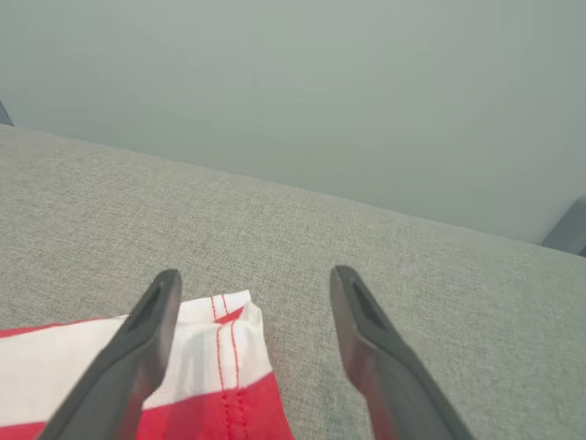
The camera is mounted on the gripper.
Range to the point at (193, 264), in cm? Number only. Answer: 17
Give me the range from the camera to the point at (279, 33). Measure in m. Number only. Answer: 0.35
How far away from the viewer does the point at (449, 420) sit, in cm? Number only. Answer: 6
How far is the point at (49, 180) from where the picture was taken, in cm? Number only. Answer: 21
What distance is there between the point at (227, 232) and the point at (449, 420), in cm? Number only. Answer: 15
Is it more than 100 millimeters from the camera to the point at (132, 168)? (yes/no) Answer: Yes.
